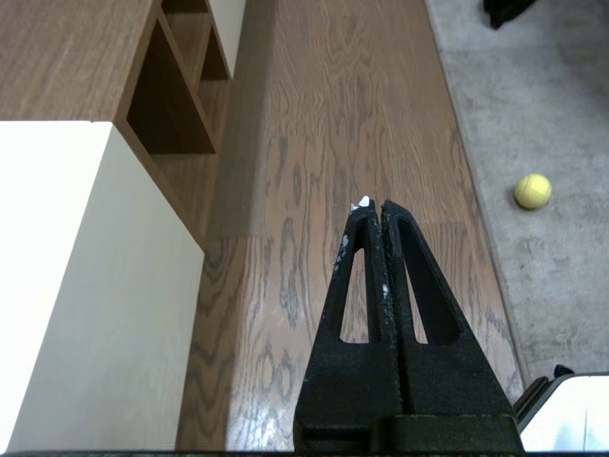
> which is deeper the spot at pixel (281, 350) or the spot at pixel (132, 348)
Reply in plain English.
The spot at pixel (281, 350) is further away.
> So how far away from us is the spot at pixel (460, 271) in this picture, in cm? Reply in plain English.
Approximately 72.9 cm.
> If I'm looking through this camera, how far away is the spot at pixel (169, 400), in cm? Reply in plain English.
Roughly 52.6 cm from the viewpoint.
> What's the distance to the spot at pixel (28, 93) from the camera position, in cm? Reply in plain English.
42.6 cm.
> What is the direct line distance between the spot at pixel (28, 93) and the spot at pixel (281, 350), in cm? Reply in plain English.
Approximately 48.4 cm.
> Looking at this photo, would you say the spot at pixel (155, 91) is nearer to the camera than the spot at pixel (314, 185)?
yes
